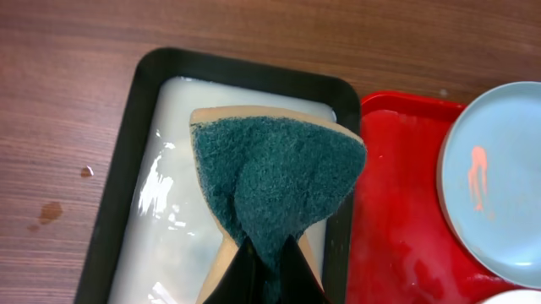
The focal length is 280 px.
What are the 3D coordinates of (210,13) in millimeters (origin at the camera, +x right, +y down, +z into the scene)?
(-62, -144, 283)

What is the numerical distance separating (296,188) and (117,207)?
7.26 inches

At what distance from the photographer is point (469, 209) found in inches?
10.10

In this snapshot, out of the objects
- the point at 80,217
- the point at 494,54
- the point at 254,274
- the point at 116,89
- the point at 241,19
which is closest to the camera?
the point at 254,274

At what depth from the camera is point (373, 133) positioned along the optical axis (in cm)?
26.9

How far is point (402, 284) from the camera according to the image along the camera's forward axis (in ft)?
0.80

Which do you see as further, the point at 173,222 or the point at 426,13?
the point at 426,13

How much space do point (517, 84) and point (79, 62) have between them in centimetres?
40.9

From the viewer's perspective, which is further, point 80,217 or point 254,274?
point 80,217

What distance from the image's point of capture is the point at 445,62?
298 millimetres

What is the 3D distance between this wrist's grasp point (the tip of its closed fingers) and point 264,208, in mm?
22

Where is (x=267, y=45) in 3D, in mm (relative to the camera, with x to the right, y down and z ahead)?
(-4, -111, 282)

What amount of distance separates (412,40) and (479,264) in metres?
0.24

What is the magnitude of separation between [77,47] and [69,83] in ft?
0.12

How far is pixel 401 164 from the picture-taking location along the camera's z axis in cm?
26.6

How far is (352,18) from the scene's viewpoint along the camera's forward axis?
11.74 inches

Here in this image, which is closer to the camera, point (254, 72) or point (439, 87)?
point (254, 72)

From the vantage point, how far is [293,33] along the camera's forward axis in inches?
11.33

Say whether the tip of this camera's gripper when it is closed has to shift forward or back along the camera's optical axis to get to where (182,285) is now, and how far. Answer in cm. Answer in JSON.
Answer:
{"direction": "forward", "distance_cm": 13.1}

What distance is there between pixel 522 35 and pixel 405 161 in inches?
8.71

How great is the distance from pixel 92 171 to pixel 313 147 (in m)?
0.23

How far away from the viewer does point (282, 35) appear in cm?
28.6

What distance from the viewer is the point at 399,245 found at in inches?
9.86

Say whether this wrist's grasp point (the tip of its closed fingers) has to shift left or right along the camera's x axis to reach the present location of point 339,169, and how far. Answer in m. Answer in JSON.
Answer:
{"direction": "right", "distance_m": 0.023}

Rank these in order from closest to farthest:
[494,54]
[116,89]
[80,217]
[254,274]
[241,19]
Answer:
1. [254,274]
2. [80,217]
3. [116,89]
4. [241,19]
5. [494,54]

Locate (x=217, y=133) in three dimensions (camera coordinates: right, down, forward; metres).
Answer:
(-0.015, -0.005, 0.078)

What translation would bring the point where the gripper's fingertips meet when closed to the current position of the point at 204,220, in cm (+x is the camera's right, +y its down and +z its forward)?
(-5.7, 2.6, 14.3)
